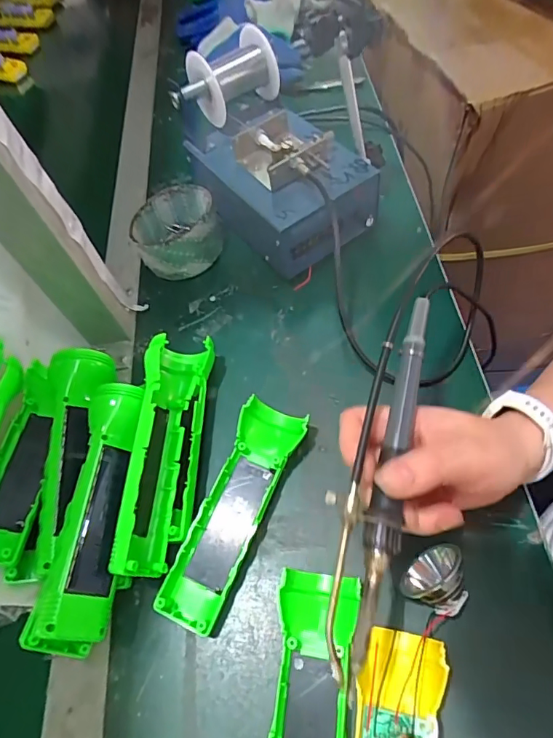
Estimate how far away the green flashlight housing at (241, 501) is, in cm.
34.0
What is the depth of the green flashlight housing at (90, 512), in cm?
31.5
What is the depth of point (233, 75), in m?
0.432
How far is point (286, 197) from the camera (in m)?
0.418
